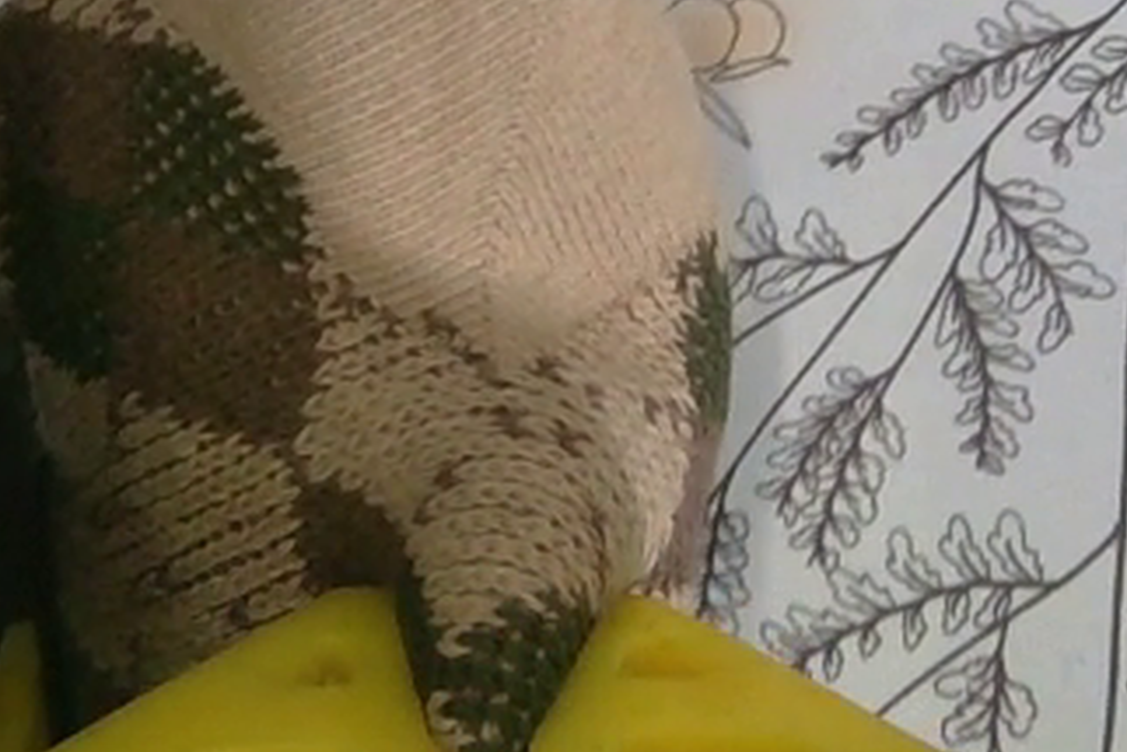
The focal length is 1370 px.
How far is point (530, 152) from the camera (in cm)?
9.4
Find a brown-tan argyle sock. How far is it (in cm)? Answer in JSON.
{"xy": [348, 215], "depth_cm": 9.0}
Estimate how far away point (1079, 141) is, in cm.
12.2
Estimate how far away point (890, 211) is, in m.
0.126
